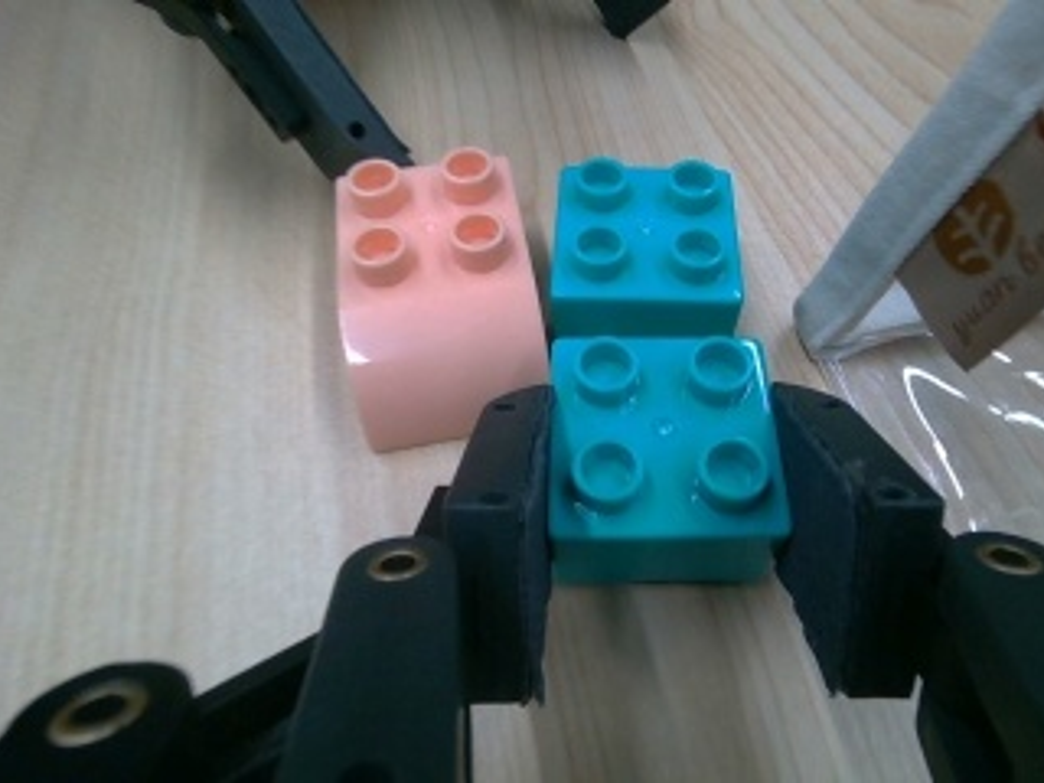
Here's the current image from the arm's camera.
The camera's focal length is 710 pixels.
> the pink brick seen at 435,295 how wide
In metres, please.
0.030
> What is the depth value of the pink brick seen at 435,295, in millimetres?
111
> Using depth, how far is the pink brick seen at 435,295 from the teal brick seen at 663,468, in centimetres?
4.9
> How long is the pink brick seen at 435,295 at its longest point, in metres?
0.050
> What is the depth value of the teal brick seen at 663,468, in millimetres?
84
